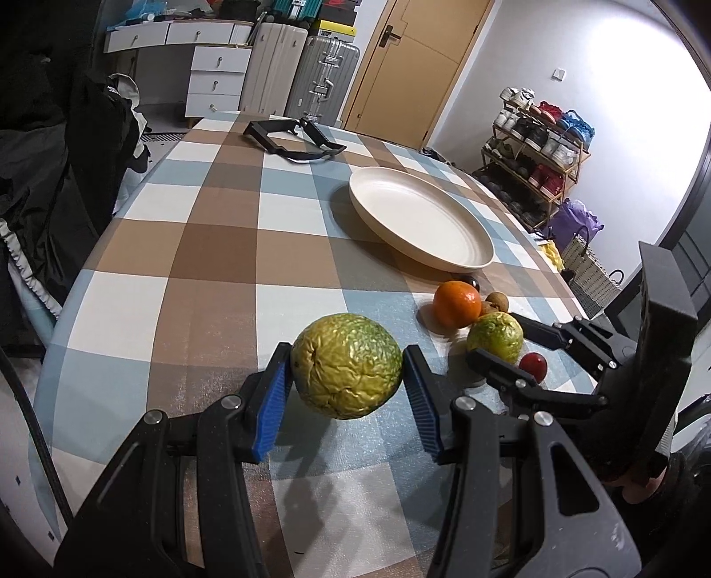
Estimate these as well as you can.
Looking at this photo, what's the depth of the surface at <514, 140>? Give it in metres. 1.487 m
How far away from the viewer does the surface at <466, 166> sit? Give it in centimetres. 209.2 cm
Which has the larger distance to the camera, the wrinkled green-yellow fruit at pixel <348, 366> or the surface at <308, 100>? The surface at <308, 100>
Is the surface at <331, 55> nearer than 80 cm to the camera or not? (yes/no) No
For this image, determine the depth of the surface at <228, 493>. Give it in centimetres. 4.1 cm
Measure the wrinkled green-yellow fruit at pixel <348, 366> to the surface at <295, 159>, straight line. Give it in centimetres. 32.2 cm
